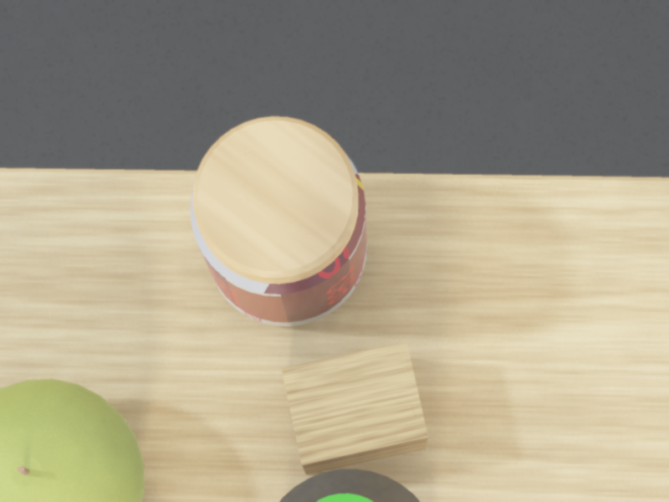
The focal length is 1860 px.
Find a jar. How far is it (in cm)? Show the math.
Location: (280, 220)
Edge pixels: (192, 223), (365, 219)
Span in pixels = sqrt((365 - 192)**2 + (223 - 219)**2) = 173 px
Actual span ~ 6.3 cm
Distance = focal length * actual span / span in pixels = 1860 * 6.3 / 173 = 67.7 cm
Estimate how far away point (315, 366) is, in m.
0.70
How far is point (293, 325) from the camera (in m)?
0.74
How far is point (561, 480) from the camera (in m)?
0.73
